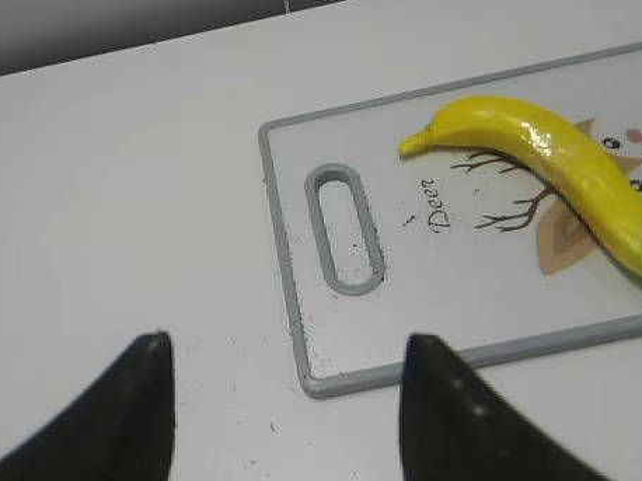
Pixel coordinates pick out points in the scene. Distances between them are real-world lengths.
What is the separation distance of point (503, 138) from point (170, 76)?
0.302 m

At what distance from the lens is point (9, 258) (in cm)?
51.7

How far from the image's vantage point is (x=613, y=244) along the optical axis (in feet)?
1.376

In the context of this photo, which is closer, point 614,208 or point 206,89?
point 614,208

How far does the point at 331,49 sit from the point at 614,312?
0.312 meters

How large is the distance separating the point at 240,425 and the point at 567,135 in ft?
0.898

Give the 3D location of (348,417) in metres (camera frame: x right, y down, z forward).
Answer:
(0.015, 0.102, 0.408)

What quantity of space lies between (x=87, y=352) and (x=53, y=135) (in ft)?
0.739

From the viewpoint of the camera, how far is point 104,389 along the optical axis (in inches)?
3.73

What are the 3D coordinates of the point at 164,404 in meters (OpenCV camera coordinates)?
(-0.025, 0.026, 0.110)

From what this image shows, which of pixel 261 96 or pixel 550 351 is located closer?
pixel 550 351

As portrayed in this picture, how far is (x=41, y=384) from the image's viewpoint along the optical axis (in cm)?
45.2

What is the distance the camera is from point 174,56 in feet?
2.035

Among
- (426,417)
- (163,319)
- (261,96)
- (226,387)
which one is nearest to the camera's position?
(426,417)

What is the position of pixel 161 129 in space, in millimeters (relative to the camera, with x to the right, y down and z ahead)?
(-134, -93, 569)

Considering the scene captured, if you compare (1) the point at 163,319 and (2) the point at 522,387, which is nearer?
(2) the point at 522,387

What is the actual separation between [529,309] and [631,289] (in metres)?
0.059

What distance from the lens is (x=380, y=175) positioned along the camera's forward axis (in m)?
0.499

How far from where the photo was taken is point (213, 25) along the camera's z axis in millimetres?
669

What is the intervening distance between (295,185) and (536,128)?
0.558 ft

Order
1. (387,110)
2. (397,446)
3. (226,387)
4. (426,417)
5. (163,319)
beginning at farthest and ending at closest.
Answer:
(387,110) > (163,319) > (226,387) > (397,446) > (426,417)

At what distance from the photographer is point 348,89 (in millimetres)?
557

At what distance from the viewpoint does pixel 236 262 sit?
0.480m
